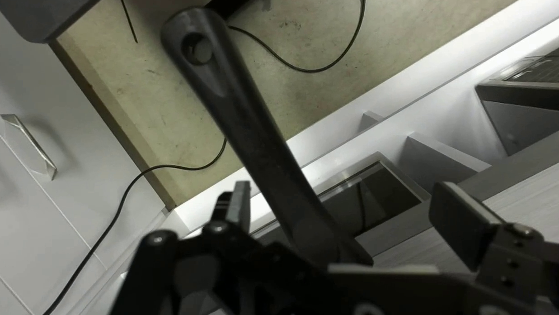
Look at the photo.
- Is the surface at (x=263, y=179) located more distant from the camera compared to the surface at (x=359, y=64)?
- No
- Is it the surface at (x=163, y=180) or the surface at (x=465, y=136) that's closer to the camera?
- The surface at (x=465, y=136)
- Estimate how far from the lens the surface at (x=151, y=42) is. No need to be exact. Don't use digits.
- One hundred sixteen centimetres
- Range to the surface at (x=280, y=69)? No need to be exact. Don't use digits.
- One hundred sixteen centimetres
